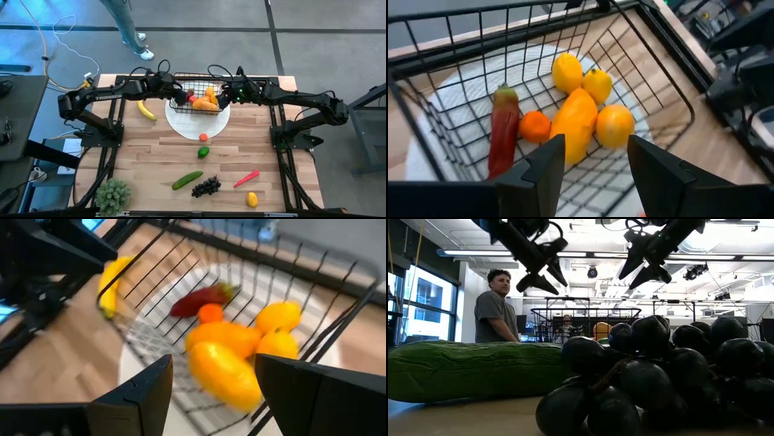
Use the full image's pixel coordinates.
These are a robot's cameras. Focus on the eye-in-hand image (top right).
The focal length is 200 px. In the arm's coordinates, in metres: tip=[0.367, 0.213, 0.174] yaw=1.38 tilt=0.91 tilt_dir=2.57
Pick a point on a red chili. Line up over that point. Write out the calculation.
Red chili: at (504, 130)
Going straight down, the gripper lands at: (531, 182)
Gap right in the image ≈ -0.048 m
Gap up in the image ≈ 0.051 m
Image right, in the arm's axes = (cos(yaw), sin(yaw)) = (cos(1.38), sin(1.38)) = (0.190, 0.982)
Image up, in the arm's axes = (-sin(yaw), cos(yaw)) = (-0.982, 0.190)
Move = gap right × image right + gap up × image up = -0.048 × (0.190, 0.982) + 0.051 × (-0.982, 0.190) = (-0.059, -0.037) m
New position = tip + move = (0.367, 0.213) + (-0.059, -0.037) = (0.308, 0.176) m
Distance to move = √((-0.059)² + (-0.037)²) = 0.070 m
Lined up before moving (within 0.02 m)? 0.070 ≥ 0.02, so no
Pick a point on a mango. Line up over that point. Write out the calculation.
Mango: at (575, 123)
Going straight down, the gripper lands at: (531, 182)
Gap right in the image ≈ 0.040 m
Gap up in the image ≈ 0.071 m
Image right, in the arm's axes = (cos(yaw), sin(yaw)) = (cos(1.38), sin(1.38)) = (0.190, 0.982)
Image up, in the arm's axes = (-sin(yaw), cos(yaw)) = (-0.982, 0.190)
Move = gap right × image right + gap up × image up = 0.040 × (0.190, 0.982) + 0.071 × (-0.982, 0.190) = (-0.062, 0.053) m
New position = tip + move = (0.367, 0.213) + (-0.062, 0.053) = (0.305, 0.266) m
Distance to move = √((-0.062)² + 0.053²) = 0.082 m
Lined up before moving (within 0.02 m)? 0.082 ≥ 0.02, so no
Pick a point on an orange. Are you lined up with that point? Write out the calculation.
Orange: at (615, 125)
Going straight down, the gripper lands at: (531, 182)
Gap right in the image ≈ 0.093 m
Gap up in the image ≈ 0.071 m
Image right, in the arm's axes = (cos(yaw), sin(yaw)) = (cos(1.38), sin(1.38)) = (0.190, 0.982)
Image up, in the arm's axes = (-sin(yaw), cos(yaw)) = (-0.982, 0.190)
Move = gap right × image right + gap up × image up = 0.093 × (0.190, 0.982) + 0.071 × (-0.982, 0.190) = (-0.052, 0.105) m
New position = tip + move = (0.367, 0.213) + (-0.052, 0.105) = (0.315, 0.318) m
Distance to move = √((-0.052)² + 0.105²) = 0.117 m
Lined up (within 0.02 m)? 0.117 ≥ 0.02, so no
